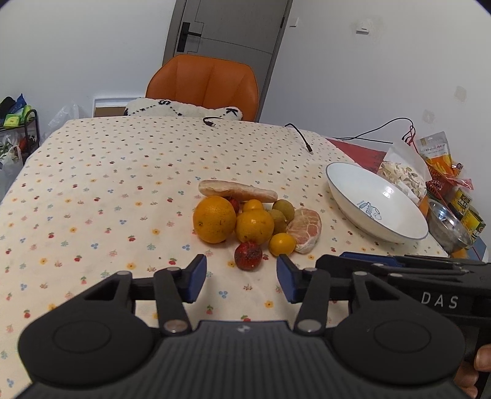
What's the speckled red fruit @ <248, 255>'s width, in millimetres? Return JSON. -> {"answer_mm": 25}
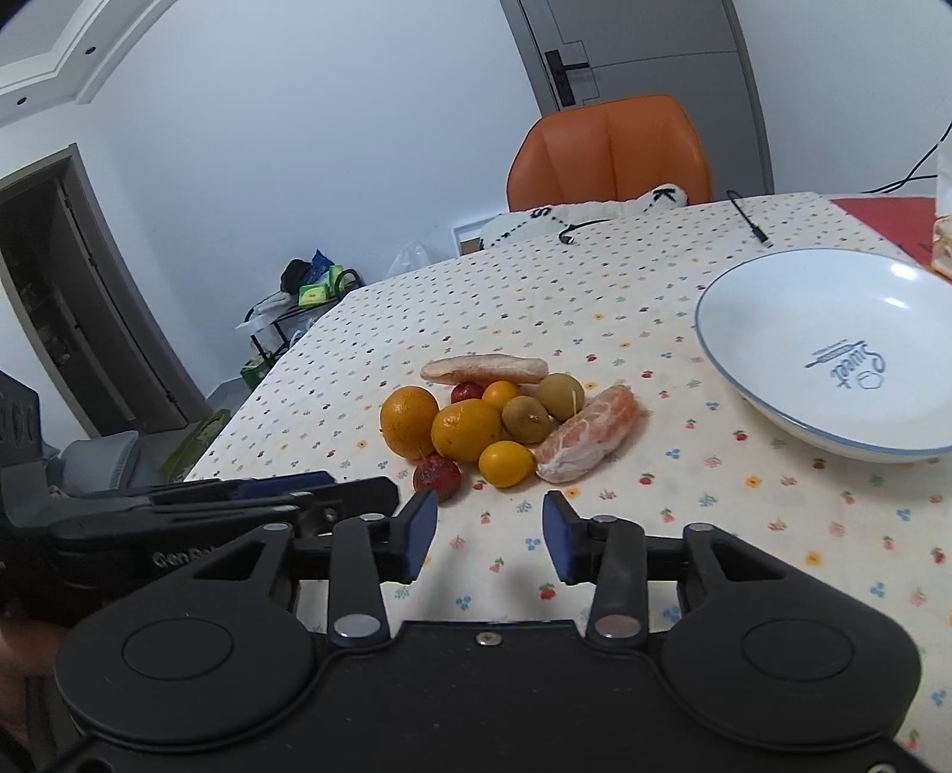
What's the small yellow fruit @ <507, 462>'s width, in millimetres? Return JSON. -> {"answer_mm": 27}
